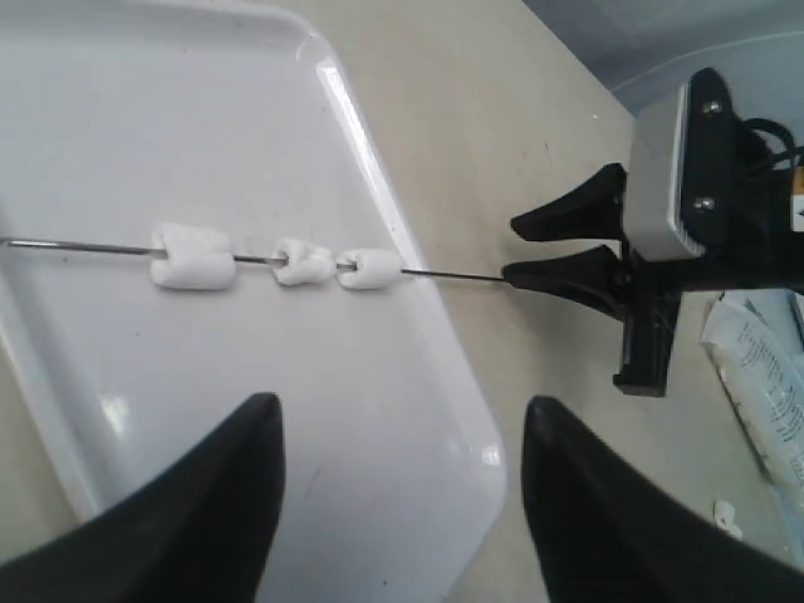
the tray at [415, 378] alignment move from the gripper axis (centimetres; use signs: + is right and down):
[0.5, 7.7]
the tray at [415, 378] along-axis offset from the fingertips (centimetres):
15.4
